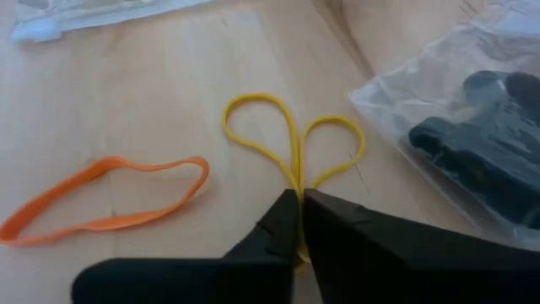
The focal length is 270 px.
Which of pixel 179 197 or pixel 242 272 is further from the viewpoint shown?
pixel 179 197

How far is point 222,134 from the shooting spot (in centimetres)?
11.0

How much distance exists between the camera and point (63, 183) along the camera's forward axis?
9.8cm

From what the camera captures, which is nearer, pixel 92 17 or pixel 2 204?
pixel 2 204

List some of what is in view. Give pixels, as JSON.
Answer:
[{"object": "orange rubber band", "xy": [110, 203]}, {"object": "yellow rubber band", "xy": [291, 136]}]

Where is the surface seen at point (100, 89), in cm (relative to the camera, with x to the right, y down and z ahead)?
(-7.3, -2.8, 11.5)

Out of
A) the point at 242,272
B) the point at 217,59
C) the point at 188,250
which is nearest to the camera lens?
the point at 242,272

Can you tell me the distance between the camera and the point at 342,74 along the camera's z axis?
0.12 metres

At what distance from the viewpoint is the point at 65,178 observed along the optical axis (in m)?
0.10

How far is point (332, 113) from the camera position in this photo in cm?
11.6

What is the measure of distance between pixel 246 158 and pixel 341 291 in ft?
0.19

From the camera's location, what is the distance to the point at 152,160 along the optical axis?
10.5cm

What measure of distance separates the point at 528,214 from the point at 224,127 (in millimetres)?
116

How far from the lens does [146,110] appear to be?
0.366 feet

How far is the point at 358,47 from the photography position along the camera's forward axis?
0.423 feet

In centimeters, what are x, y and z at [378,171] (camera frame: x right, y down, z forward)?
(4.2, 0.7, 10.8)

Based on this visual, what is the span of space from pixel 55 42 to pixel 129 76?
0.04 meters

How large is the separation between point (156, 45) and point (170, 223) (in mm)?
82
